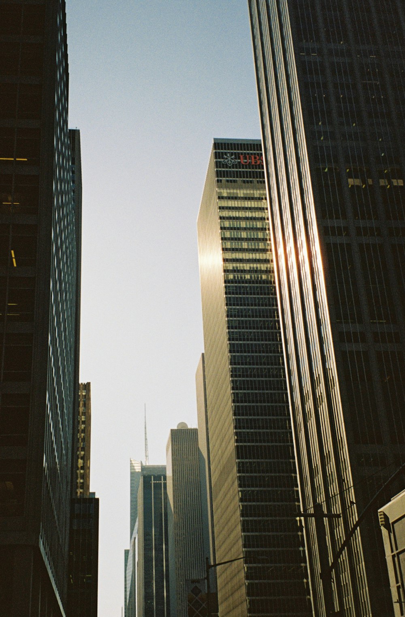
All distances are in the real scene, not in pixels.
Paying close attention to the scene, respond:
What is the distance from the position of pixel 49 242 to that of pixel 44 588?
36.4 metres

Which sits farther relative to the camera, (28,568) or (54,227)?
(54,227)

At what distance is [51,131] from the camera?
249 ft

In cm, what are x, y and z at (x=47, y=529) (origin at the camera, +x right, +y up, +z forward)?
(-1600, -2284, 7475)

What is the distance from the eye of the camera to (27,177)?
73.6 metres

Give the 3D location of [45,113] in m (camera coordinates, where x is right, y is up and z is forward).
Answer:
(-16.39, 20.46, 76.00)

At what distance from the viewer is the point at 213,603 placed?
43656mm

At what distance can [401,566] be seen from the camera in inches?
1743

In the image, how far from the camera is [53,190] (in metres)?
75.9

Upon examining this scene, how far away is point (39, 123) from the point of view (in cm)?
7556

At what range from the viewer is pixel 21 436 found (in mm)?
64062

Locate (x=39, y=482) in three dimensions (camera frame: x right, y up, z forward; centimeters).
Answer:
(-1412, -1518, 6303)

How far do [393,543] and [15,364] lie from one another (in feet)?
122

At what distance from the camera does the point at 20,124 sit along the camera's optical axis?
75.2 meters

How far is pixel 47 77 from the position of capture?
77.4 meters

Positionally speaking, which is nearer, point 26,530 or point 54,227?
point 26,530

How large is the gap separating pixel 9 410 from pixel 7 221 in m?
19.1

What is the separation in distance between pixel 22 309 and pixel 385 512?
127ft

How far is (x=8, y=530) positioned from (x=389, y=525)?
103 ft

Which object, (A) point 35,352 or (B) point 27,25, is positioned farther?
(B) point 27,25

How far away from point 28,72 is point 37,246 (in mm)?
20703
